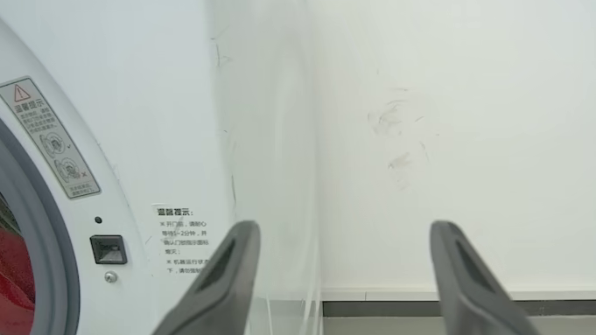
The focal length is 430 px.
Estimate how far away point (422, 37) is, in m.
0.807
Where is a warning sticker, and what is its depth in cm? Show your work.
Location: (24, 99)
Endpoints: (11, 81), (88, 194)
Size in the image = √((88 - 11)² + (194 - 81)²) = 137 px
True size ≈ 8.2 cm
Distance = focal length · true size / size in the image = 430 · 8.2 / 137 = 25.7 cm
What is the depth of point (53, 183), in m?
0.288
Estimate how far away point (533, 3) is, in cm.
77.4
